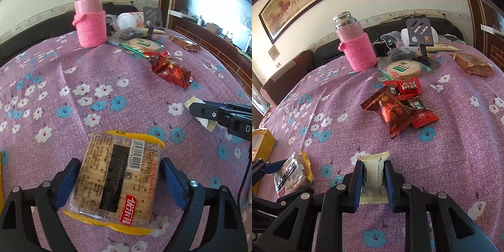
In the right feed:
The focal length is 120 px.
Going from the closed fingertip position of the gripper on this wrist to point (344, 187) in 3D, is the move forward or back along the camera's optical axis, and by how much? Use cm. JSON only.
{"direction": "back", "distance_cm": 5.1}

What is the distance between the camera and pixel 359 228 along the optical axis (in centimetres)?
8.7

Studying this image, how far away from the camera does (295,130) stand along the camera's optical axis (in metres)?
0.229

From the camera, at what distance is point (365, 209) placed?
101 millimetres

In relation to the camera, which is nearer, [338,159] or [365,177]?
[365,177]

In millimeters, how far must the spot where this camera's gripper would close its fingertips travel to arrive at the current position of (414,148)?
50

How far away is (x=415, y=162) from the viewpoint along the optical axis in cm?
11.9

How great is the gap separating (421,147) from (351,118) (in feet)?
0.379

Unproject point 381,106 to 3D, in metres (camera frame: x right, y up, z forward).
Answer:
(0.004, 0.024, 0.148)

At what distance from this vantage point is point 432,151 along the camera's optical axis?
0.120 meters

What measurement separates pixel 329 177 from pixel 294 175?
5.5 cm

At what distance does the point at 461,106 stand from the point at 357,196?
16.3 centimetres

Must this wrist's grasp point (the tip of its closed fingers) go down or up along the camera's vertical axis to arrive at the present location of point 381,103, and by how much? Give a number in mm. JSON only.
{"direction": "up", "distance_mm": 72}

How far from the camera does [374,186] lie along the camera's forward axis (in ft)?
0.339

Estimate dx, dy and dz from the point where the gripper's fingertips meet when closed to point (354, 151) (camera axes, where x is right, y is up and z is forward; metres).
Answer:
(-0.026, 0.012, 0.025)

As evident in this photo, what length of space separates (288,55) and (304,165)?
7.967 feet

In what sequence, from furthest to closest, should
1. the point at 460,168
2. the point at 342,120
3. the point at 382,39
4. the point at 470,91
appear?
1. the point at 382,39
2. the point at 342,120
3. the point at 470,91
4. the point at 460,168

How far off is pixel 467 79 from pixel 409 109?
5.56 inches

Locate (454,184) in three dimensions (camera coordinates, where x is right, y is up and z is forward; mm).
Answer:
(76, -55, 89)

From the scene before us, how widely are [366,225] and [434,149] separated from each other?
0.356ft

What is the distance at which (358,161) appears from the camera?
0.113m

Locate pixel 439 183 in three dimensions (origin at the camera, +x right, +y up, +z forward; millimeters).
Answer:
(61, -55, 95)

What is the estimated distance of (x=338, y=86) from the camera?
0.280 meters

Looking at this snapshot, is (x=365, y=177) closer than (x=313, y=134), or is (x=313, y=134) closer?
(x=365, y=177)

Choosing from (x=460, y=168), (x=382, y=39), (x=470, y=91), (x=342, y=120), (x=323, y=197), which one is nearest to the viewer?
(x=323, y=197)

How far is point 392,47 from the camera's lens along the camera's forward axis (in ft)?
1.066

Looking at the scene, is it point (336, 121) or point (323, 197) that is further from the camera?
point (336, 121)
